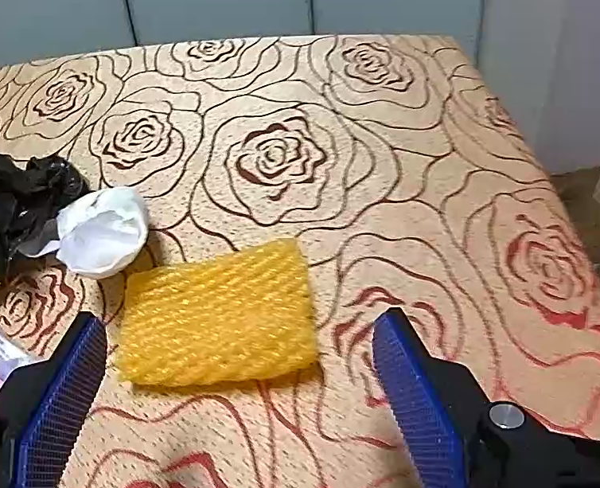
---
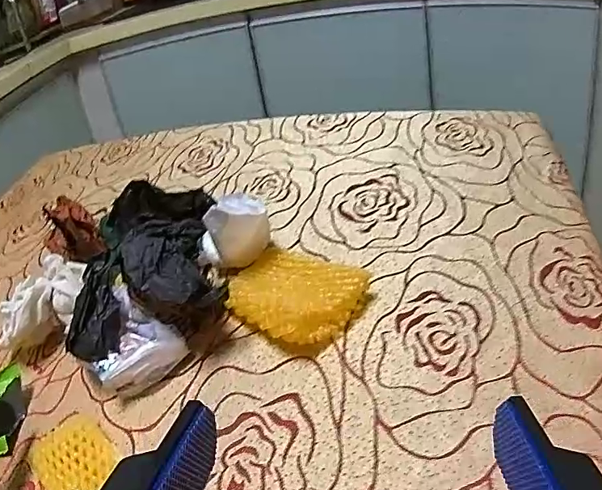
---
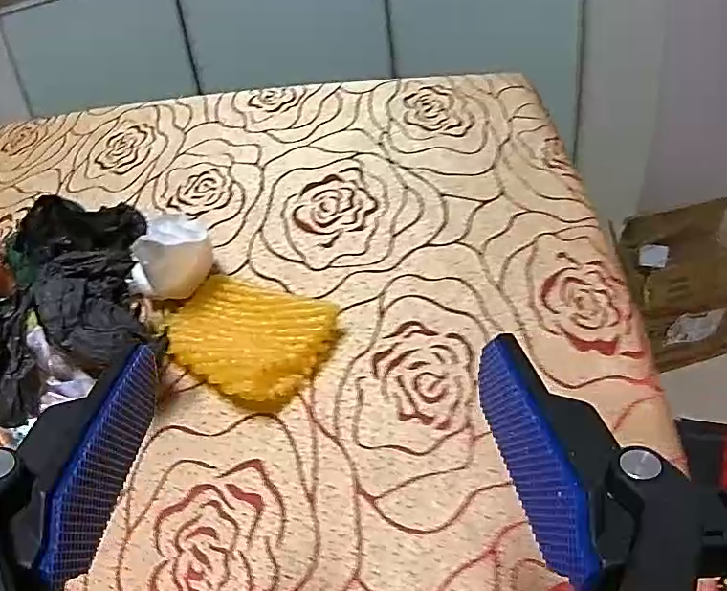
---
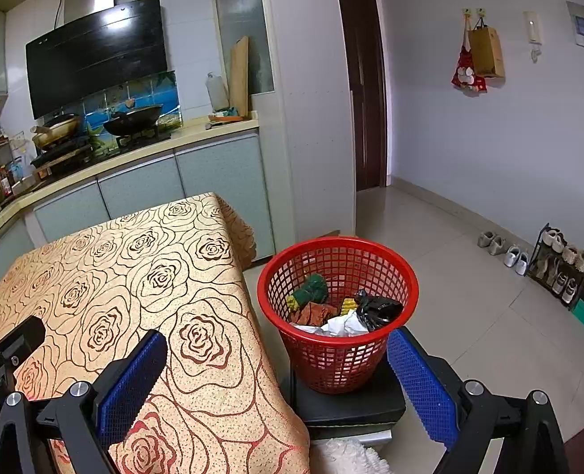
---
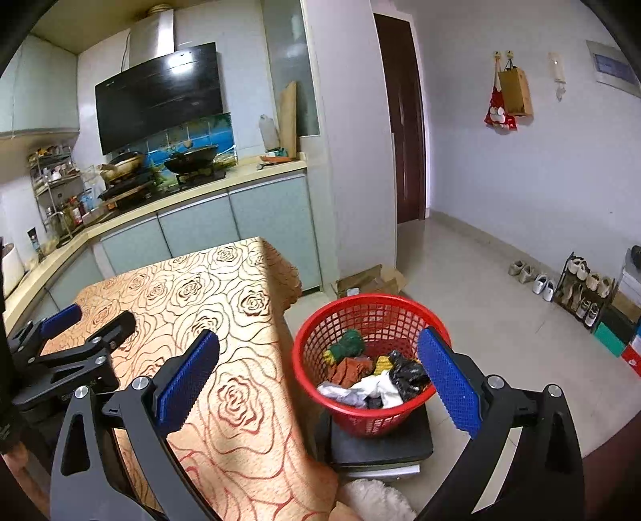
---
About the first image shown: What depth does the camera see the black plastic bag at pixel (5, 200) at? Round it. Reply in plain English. Its depth is about 8 inches.
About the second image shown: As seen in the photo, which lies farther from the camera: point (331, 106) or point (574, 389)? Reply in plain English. Point (331, 106), it's more distant.
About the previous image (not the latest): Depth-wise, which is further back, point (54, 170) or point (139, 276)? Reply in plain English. I'd go with point (54, 170).
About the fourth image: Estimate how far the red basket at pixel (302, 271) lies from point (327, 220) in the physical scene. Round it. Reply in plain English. The distance is about 32 inches.
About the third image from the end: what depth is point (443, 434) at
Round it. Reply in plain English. Somewhere near 10 inches.
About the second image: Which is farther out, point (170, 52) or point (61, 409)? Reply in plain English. Point (170, 52) is farther.
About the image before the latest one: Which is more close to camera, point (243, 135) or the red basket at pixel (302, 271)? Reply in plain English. Closer: the red basket at pixel (302, 271)
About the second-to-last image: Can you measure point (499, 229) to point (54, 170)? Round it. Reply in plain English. Looks like 105 inches.
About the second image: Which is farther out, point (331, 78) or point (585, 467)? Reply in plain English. It's point (331, 78).
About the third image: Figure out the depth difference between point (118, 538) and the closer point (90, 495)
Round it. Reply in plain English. Roughly 5 inches farther from the camera.
